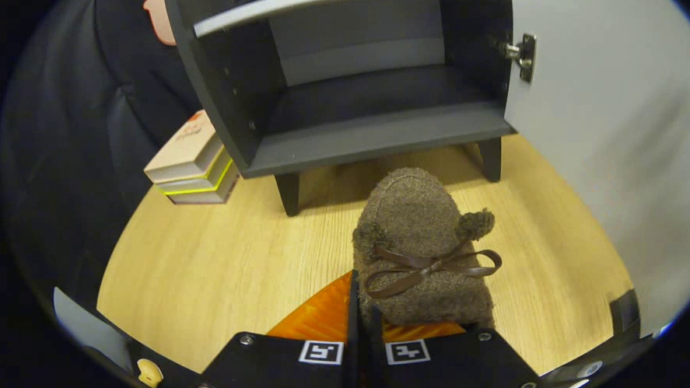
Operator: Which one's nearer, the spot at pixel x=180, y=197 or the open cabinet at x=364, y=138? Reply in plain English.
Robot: It's the open cabinet at x=364, y=138.
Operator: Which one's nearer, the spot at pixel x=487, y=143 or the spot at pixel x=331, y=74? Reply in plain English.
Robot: It's the spot at pixel x=487, y=143.
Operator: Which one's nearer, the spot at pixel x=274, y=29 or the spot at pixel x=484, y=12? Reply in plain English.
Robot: It's the spot at pixel x=484, y=12.
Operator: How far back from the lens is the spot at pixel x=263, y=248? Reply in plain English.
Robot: It's 33.9 cm away.
